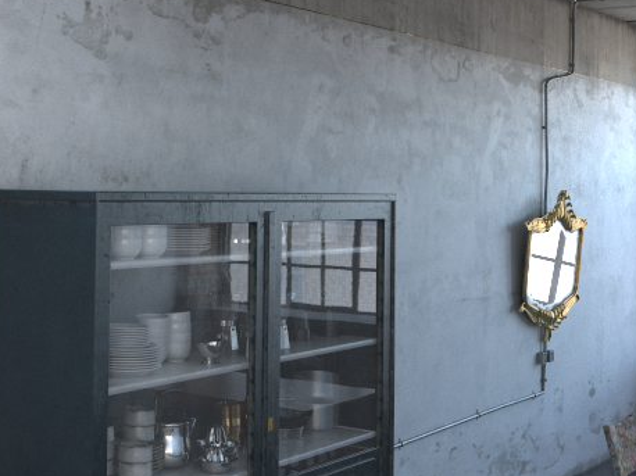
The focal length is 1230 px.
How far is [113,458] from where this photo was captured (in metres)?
4.60

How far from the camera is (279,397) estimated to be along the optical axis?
18.3 ft

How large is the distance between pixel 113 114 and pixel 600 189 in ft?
21.6

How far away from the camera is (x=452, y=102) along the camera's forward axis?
8411 mm

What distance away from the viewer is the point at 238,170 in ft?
20.5

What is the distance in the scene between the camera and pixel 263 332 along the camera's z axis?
17.7ft

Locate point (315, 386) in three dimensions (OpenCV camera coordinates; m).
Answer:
(-0.02, 0.69, 5.85)

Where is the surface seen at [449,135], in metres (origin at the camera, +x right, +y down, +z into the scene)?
(0.87, -0.69, 8.39)

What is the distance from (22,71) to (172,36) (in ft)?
3.40

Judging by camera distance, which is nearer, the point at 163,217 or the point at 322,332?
the point at 163,217

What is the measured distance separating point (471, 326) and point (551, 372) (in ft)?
5.31

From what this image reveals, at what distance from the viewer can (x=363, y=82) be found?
734 centimetres

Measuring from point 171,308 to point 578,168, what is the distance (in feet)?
20.9

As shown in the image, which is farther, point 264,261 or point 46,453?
point 264,261

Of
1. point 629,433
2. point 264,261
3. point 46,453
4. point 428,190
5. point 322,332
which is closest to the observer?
point 46,453

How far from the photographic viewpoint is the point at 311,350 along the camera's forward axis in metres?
5.81

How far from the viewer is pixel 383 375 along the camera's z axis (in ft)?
21.0

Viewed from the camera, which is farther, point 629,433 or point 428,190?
point 428,190

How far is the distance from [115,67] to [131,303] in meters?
1.25

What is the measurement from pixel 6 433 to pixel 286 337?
1.45 m

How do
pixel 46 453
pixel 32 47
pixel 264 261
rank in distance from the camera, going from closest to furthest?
pixel 46 453 < pixel 32 47 < pixel 264 261

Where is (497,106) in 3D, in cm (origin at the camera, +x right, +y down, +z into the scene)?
(129, -96, 908)

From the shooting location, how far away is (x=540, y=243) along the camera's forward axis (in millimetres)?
9607
